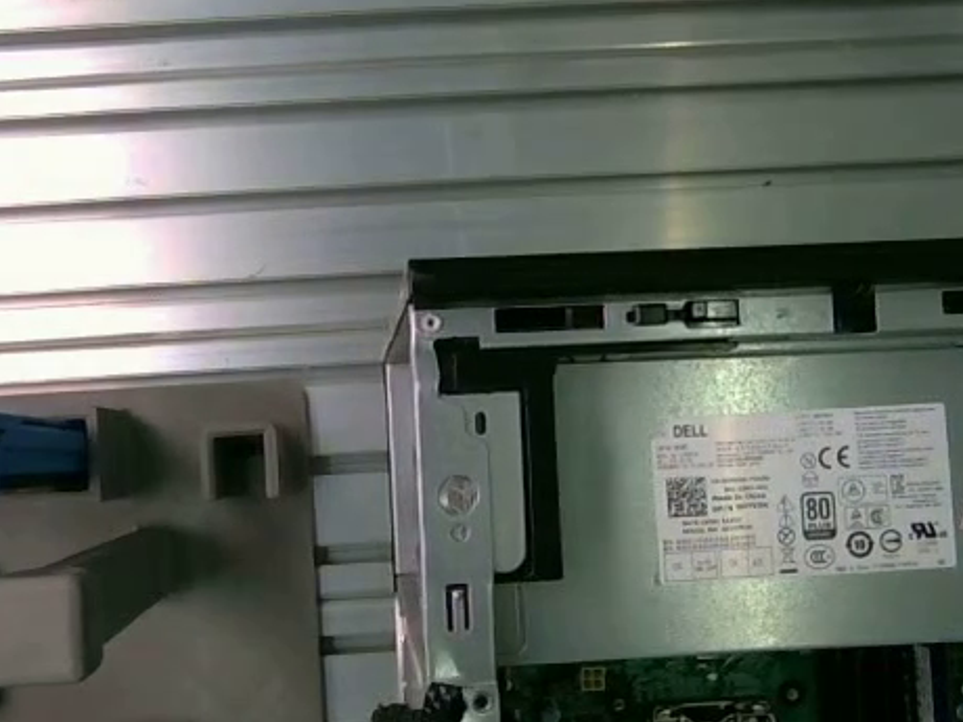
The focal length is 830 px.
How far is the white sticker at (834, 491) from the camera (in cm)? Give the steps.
Real size ≈ 7.6 cm
Edge pixels: (657, 501), (949, 485)
Size in the image = √((949 - 657)² + (501 - 485)²) = 292 px
Distance = focal length · real size / size in the image = 830 · 7.6 / 292 = 21.6 cm
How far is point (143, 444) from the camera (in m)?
0.361
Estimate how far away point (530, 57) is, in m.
0.374
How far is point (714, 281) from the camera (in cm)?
20.0
